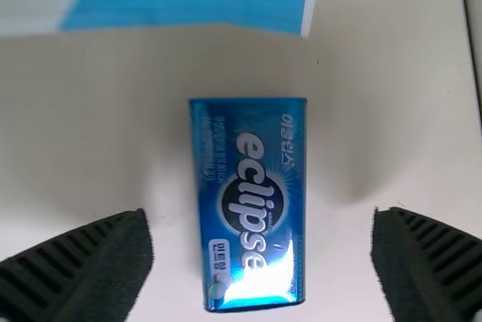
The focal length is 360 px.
The distance between the camera and the blue box comes out to 11.4 centimeters.
The physical width of the blue box comes out to 3.6 centimeters.
The span of the blue box along its longest direction is 7.3 centimeters.
